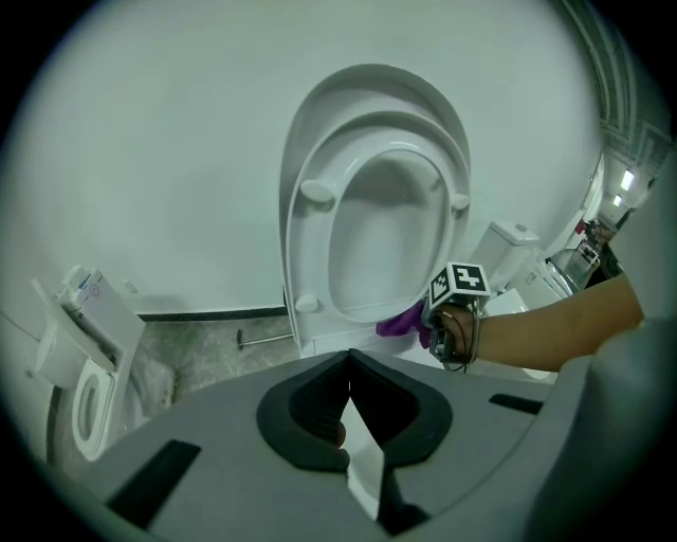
How far does the surface at 456,360 lie from the point of view of this shot? A rough figure will do.
216 mm.

Depth of the raised seat @ 317,228 from the viewer? A rough figure will do.
222 mm.

Depth order question: does the surface at 272,313 come after the surface at 324,203 going away from the camera?
Yes.

Assess if the surface at 249,371 is at a larger distance from the camera than the surface at 222,228.
Yes.

What's the distance to the surface at 330,339 from the camera position? A rough figure will do.
387 mm.

i need the depth for the surface at 268,257
A rough figure will do.
654 mm.

